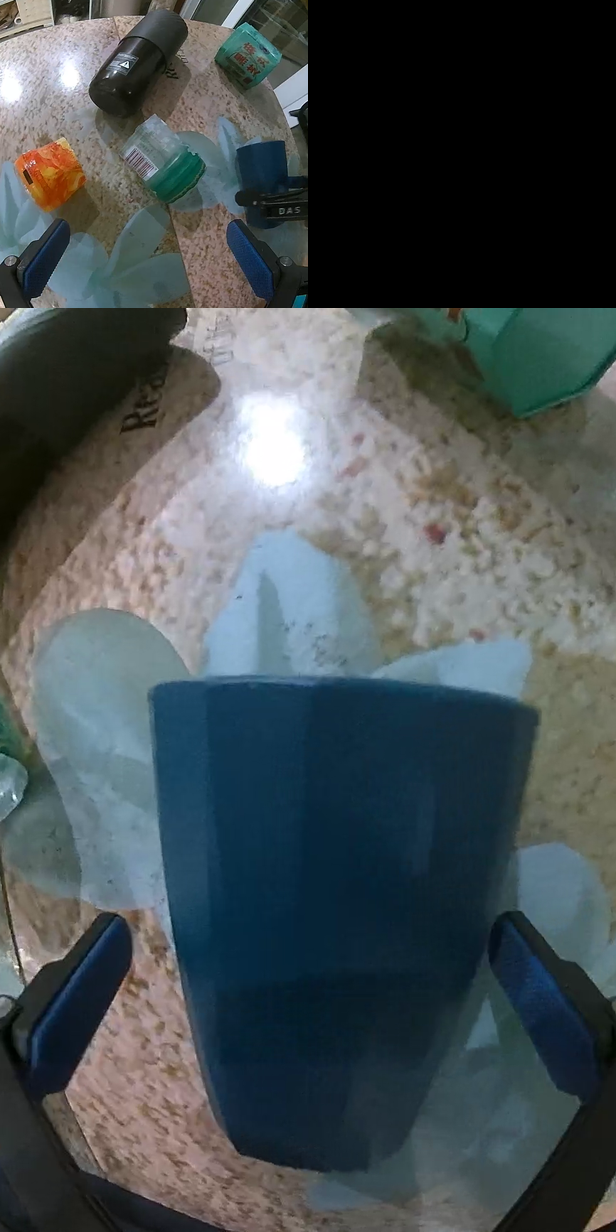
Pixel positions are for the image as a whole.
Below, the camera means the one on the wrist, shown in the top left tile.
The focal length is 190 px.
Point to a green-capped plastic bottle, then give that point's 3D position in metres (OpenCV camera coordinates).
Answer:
(164, 162), at (0.010, 0.008, 0.176)

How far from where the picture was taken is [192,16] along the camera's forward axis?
1227 millimetres

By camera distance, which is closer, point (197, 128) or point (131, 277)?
point (131, 277)

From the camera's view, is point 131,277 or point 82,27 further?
point 82,27

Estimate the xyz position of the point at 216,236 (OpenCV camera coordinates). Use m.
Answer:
(0.087, 0.113, 0.230)

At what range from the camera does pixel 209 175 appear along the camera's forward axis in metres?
0.253

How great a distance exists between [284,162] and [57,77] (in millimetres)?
350

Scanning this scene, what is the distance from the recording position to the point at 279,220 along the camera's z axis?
16.3 cm

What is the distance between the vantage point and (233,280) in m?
0.217

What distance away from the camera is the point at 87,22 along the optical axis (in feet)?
0.937

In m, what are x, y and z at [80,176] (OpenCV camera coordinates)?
(-0.071, 0.021, 0.171)

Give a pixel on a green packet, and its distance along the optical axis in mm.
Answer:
(248, 56), 255 mm

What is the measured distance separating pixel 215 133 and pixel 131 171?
140mm

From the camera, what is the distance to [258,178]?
21.9 centimetres

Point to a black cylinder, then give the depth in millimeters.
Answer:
(137, 61), 191 millimeters

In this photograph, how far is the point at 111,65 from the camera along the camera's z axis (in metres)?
0.186

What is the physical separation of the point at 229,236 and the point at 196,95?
9.26 inches

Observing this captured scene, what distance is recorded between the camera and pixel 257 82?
0.275 m

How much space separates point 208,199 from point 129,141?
137 millimetres

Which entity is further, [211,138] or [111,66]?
[211,138]

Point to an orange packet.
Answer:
(50, 173)
